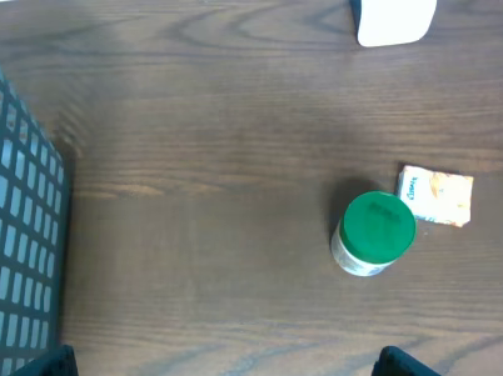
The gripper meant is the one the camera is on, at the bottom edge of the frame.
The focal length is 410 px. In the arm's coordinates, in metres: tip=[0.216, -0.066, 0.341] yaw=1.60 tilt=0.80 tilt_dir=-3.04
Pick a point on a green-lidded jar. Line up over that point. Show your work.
Green-lidded jar: pixel (375, 230)
Where the gripper would land: (247, 370)
Error right in the picture ≈ 0.121 m
Error up in the picture ≈ 0.122 m
Picture right, in the arm's axes = (cos(yaw), sin(yaw)) = (cos(1.60), sin(1.60)) = (-0.029, 1.000)
Picture up, in the arm's axes = (-sin(yaw), cos(yaw)) = (-1.000, -0.029)
Move = error right * picture right + error up * picture up = 0.121 * (-0.029, 1.000) + 0.122 * (-1.000, -0.029) = (-0.126, 0.117) m
New position = tip + move = (0.216, -0.066) + (-0.126, 0.117) = (0.090, 0.051) m
Length of the move = sqrt((-0.126)^2 + 0.117^2) = 0.172 m
Lined up before moving (within 0.02 m)? 0.172 >= 0.02, so no
